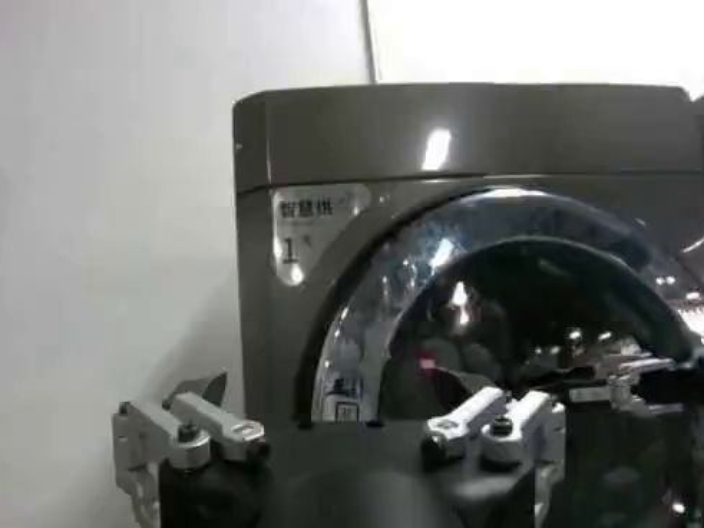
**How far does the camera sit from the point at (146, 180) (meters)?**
About 1.342 m.

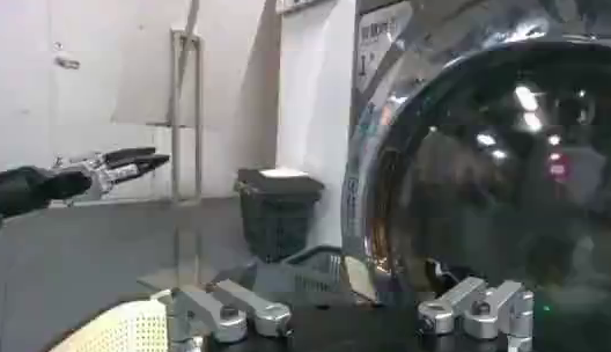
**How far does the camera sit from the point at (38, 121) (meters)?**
About 2.834 m.

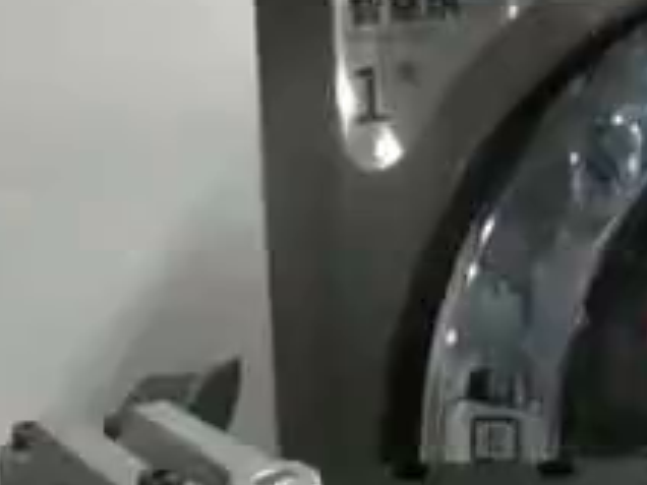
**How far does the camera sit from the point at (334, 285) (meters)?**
About 0.545 m.

